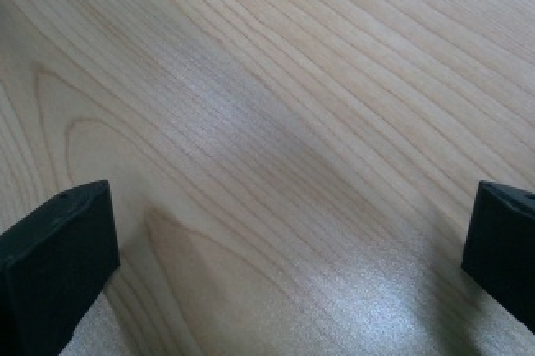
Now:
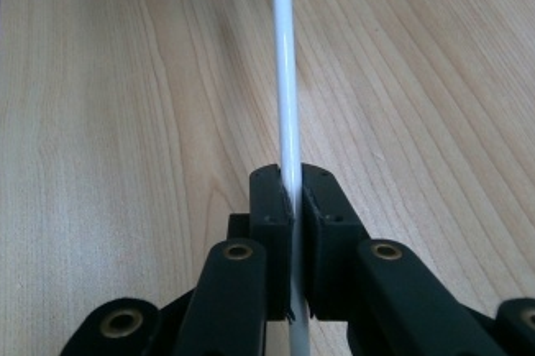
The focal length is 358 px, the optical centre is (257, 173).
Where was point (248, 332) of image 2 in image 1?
on the gripper
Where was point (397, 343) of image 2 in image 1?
on the gripper
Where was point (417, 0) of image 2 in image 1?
out of view
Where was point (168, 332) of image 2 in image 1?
on the gripper
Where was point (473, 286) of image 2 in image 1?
[348, 61]
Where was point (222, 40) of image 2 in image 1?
out of view
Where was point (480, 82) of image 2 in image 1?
out of view
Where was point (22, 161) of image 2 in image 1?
out of view
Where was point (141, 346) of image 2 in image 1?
on the gripper
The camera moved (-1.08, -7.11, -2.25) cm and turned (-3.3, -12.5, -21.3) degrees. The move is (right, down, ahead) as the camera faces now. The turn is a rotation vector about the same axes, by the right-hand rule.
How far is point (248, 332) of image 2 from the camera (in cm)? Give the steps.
Match in image 1: it moves with the camera, so can't triangulate
Estimated depth ≈ 5.2 cm
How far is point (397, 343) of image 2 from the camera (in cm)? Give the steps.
Match in image 1: it moves with the camera, so can't triangulate
Estimated depth ≈ 5.3 cm
